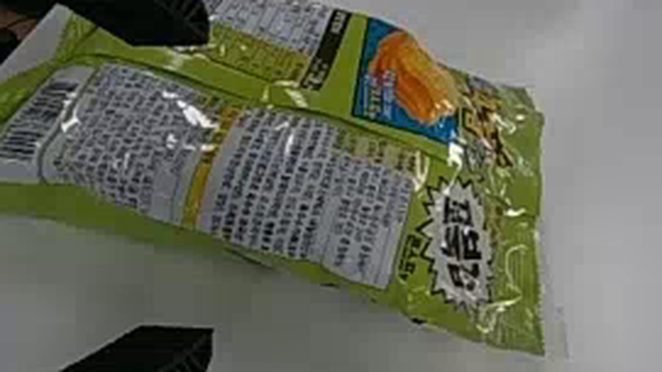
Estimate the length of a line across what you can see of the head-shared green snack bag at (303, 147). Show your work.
Physical span ≈ 22.3 cm
Edges: (27, 73), (539, 210)
Span in the image = √((539 − 27)² + (210 − 73)²) = 530 px
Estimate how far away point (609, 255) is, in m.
0.291
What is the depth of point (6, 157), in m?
0.184
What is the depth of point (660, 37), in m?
0.498
